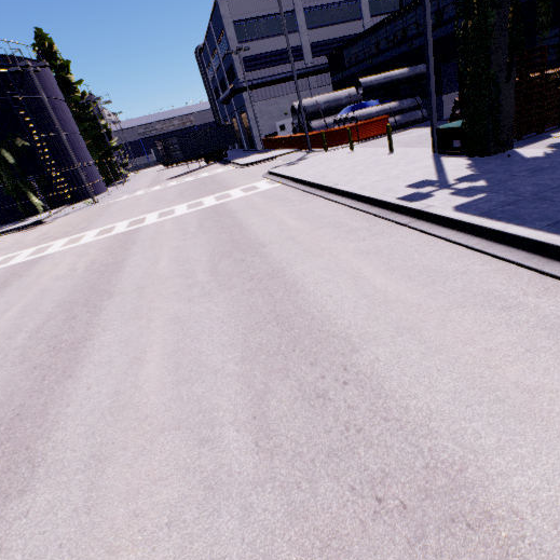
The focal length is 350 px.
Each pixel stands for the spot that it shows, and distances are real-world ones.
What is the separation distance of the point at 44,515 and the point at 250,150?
45892 millimetres

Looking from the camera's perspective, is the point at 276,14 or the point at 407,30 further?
the point at 276,14

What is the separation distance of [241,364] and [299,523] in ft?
7.27

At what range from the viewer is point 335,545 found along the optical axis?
2.40 m

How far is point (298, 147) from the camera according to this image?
29.1 metres

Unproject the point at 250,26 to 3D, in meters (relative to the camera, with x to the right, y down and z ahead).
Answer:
(-2.98, -27.13, 37.06)

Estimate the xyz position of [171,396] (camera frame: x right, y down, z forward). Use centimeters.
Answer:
(-133, 144, 439)

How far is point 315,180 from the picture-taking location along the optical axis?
44.7ft

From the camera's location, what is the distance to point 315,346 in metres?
4.49

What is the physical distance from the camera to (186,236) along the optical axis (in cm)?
1175

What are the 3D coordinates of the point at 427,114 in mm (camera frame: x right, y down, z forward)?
(11316, -12584, 25477)

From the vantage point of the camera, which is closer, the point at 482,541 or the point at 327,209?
the point at 482,541

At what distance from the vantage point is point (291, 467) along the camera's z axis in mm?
3038

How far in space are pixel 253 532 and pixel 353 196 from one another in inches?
368

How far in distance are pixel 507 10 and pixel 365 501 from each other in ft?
40.2

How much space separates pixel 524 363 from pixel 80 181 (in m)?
39.5

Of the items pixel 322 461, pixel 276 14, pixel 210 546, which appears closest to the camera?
pixel 210 546

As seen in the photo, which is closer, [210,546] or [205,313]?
[210,546]

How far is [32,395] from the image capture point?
5277 millimetres

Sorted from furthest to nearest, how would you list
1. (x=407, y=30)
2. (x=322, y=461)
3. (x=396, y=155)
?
(x=407, y=30), (x=396, y=155), (x=322, y=461)

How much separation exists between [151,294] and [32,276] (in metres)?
6.81

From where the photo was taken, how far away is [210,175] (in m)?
29.1

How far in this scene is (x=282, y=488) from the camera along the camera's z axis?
9.50ft
